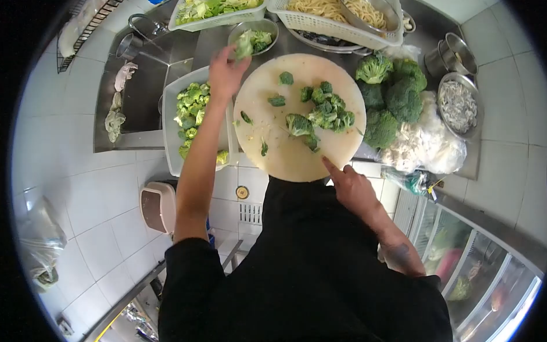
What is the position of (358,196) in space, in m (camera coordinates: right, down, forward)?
(0.168, 0.051, 0.327)

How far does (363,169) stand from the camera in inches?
53.34

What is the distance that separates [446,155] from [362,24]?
0.507 metres

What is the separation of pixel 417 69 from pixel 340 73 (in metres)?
0.253

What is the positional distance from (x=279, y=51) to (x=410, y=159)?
617 mm

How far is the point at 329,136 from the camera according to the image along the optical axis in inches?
17.67

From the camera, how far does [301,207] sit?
1.770ft

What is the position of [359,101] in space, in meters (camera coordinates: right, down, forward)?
(0.232, -0.194, 0.426)

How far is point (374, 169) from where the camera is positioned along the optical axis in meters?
1.291

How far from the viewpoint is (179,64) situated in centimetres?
92.1

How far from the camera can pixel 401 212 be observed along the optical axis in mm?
1155

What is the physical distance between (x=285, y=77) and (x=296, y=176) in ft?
0.849

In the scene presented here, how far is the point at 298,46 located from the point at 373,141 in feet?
1.546

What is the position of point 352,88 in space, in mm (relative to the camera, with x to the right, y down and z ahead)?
(216, -233, 426)

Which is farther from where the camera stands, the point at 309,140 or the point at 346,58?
the point at 346,58

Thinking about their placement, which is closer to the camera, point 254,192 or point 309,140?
point 309,140

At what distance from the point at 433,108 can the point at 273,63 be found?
51.2 centimetres

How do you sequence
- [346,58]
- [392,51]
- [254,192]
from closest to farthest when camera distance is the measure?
[392,51]
[346,58]
[254,192]

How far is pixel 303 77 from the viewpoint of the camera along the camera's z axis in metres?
0.443

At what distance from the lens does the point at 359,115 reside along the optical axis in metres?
0.432

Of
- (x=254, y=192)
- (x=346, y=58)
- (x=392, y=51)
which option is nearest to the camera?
(x=392, y=51)

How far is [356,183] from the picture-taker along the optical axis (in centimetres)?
33.7
